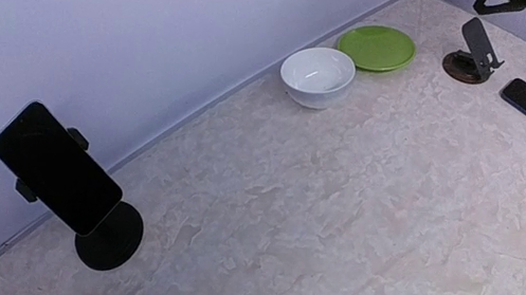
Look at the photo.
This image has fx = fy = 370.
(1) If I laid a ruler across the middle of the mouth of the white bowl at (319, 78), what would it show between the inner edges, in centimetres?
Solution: 11.0cm
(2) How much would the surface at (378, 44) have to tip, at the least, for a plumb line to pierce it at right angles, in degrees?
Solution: 5°
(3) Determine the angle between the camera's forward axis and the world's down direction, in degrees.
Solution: 43°
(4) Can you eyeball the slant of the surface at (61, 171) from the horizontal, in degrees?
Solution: 69°
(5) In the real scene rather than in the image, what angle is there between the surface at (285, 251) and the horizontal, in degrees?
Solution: 0°
